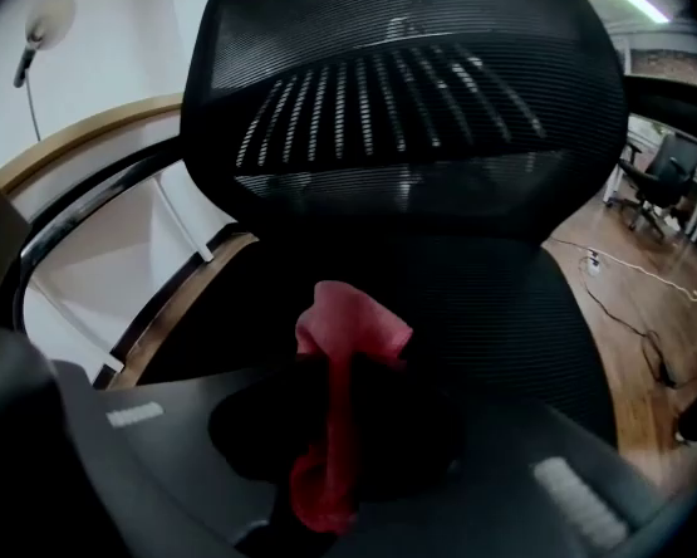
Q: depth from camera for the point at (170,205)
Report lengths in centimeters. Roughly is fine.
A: ~88 centimeters.
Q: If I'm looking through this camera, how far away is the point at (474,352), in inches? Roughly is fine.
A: ~5 inches.
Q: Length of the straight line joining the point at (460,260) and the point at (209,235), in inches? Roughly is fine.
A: ~63 inches.
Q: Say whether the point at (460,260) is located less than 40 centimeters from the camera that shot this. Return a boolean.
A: True
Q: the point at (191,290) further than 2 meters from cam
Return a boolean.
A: False
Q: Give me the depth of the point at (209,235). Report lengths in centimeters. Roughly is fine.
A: ~122 centimeters.
